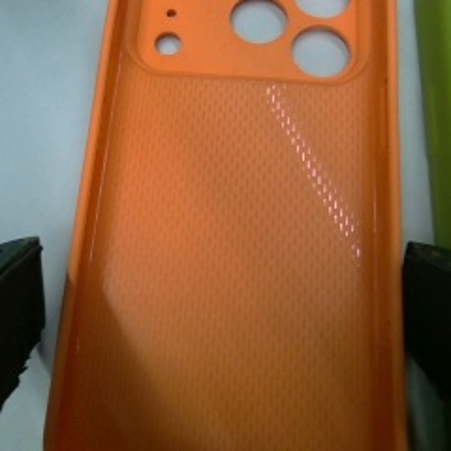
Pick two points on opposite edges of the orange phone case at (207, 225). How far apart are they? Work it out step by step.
Actual span ≈ 6.7 cm
Opposite edges: (76, 225), (399, 225)
Span in the image = 399 - 76 = 323 px
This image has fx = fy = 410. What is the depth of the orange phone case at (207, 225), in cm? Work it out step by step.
Distance from the camera = focal length × actual span / span in the image = 410 × 6.7 / 323 = 8.5 cm
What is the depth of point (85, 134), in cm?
11.4
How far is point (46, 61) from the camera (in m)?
0.121
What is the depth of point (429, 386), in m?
0.082
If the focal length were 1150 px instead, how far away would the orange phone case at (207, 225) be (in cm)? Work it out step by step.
Distance from the camera = focal length × actual span / span in the image = 1150 × 6.7 / 323 = 23.9 cm
